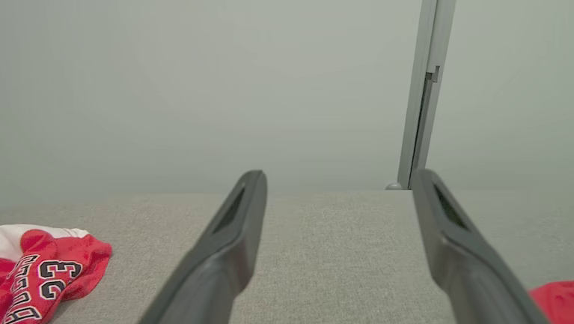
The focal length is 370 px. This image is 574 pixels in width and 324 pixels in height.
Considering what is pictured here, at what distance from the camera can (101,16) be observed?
65.2cm

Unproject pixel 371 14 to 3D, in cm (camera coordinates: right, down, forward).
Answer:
(15.6, -27.5, 66.0)

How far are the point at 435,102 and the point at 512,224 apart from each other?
395mm

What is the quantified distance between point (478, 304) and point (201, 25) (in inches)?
26.80

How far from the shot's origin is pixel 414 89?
2.365ft

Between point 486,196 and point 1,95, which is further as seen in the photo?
point 1,95

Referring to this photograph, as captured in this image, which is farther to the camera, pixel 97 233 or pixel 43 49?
pixel 43 49

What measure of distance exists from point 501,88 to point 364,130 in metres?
0.31

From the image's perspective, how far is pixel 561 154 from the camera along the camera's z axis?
0.79 metres

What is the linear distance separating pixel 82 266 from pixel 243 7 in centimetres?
48.2

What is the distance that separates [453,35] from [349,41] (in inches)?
8.47

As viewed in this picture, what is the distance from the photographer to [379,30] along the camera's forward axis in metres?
0.67

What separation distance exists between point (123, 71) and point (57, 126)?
0.16 m

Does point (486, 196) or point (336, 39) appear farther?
point (336, 39)

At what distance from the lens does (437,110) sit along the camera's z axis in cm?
75.2

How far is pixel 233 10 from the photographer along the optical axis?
653mm

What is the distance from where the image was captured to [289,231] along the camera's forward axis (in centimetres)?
40.4

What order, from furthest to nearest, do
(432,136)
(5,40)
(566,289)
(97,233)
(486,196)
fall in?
1. (432,136)
2. (5,40)
3. (486,196)
4. (97,233)
5. (566,289)

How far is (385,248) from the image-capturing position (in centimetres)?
36.6

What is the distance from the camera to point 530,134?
30.44 inches

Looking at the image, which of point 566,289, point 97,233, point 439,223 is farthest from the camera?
point 97,233

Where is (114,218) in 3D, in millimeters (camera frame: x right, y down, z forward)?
(-188, 61, 448)

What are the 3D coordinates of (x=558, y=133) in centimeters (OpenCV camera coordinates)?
(62.9, -6.3, 77.1)
